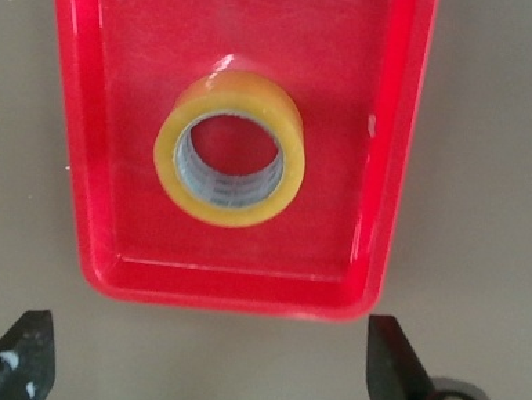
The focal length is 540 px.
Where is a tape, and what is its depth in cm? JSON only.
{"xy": [224, 200], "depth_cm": 42.4}
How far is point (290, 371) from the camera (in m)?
0.544
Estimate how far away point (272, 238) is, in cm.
48.0
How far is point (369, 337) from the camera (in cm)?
14.6
